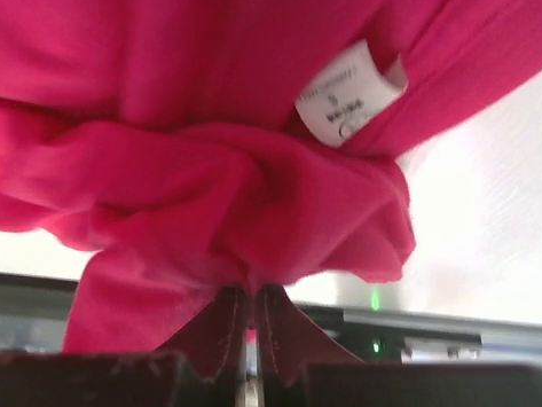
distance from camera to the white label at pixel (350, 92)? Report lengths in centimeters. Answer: 10.2 cm
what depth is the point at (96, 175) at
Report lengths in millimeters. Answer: 119 mm
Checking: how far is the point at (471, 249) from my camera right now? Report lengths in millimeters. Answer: 221 mm
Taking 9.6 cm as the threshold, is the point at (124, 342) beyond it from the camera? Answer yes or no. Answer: Yes
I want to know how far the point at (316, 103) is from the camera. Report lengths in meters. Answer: 0.107 m
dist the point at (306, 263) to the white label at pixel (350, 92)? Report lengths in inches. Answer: 1.8 in
